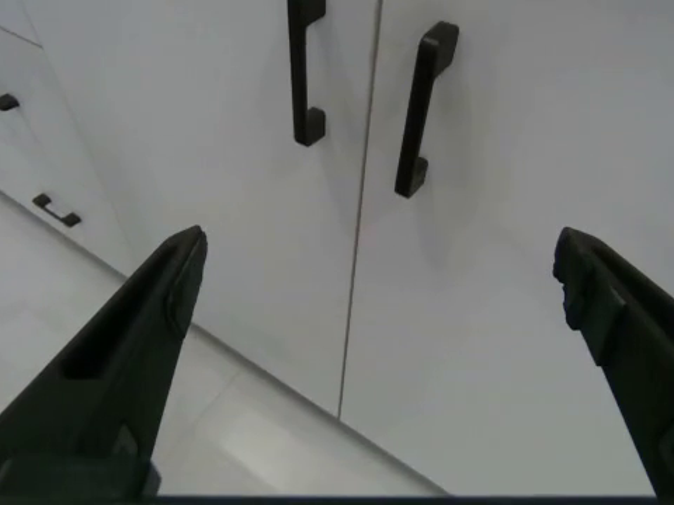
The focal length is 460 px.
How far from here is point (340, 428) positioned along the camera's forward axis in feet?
2.437

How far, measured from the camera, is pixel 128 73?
430 millimetres

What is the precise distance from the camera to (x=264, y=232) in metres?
0.457

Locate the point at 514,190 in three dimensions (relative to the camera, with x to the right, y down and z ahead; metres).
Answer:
(0.097, -0.034, 0.249)

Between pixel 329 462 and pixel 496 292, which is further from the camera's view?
pixel 329 462

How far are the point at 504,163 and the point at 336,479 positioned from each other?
60.7 centimetres

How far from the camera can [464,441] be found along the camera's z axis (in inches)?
18.49

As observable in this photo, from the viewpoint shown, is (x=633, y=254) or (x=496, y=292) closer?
(x=633, y=254)

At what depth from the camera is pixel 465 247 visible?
0.979 feet

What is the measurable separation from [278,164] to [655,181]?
26.1 centimetres

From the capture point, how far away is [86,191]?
70.8 cm

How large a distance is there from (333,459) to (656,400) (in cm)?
70.4

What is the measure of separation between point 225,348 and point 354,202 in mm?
580

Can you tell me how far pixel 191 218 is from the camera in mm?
545

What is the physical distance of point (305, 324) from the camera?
53.5 cm

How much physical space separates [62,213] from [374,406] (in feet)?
2.188

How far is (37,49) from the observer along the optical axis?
0.516 metres

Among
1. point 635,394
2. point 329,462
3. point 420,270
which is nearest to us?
point 635,394

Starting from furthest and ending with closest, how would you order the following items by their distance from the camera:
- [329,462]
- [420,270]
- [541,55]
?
1. [329,462]
2. [420,270]
3. [541,55]

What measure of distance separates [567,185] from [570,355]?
0.431 feet

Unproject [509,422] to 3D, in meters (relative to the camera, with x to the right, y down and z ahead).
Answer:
(0.151, 0.150, 0.396)

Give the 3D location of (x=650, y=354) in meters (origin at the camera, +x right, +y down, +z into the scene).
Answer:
(0.056, 0.018, 0.080)
